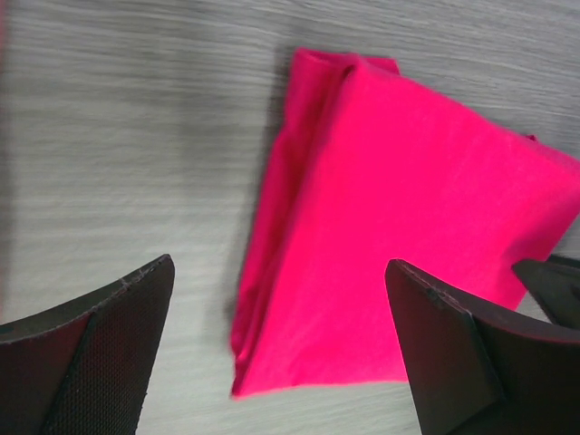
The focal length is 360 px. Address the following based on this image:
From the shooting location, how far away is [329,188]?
0.20 metres

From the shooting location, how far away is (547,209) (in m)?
0.25

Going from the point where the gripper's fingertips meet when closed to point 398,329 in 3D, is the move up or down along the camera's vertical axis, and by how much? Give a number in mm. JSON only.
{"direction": "down", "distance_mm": 23}

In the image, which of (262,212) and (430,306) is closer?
(430,306)

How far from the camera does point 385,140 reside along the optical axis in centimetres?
19.4

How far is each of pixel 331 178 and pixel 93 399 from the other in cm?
14.4

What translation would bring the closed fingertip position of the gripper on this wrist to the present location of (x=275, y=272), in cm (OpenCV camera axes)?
(-0.6, 1.2, 5.5)

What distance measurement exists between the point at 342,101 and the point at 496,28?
0.416 ft

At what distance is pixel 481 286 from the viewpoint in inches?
10.50

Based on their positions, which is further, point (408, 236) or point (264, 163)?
point (408, 236)

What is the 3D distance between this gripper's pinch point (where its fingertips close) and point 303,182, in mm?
59

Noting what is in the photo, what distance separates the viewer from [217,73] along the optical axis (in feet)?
0.60

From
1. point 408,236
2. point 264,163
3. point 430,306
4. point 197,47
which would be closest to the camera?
point 430,306

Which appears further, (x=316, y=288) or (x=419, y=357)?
(x=316, y=288)

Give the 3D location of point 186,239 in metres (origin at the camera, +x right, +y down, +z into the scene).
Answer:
(-0.062, 0.012, 0.210)

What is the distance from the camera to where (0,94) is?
158 millimetres

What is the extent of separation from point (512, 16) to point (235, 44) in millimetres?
177

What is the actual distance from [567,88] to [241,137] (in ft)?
0.79

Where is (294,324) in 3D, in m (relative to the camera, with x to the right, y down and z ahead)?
(0.002, 0.065, 0.218)

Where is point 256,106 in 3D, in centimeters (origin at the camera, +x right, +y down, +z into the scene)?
(-1.9, -6.2, 19.4)

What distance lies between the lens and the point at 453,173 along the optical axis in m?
0.22

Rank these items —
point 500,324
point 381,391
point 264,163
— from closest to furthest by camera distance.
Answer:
point 500,324
point 264,163
point 381,391

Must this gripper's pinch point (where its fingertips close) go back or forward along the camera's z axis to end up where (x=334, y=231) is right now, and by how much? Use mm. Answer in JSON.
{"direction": "forward", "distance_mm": 58}

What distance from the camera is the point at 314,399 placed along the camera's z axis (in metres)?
0.29

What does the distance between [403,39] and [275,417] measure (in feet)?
0.95

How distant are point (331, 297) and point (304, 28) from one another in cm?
15.5

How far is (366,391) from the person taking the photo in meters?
0.31
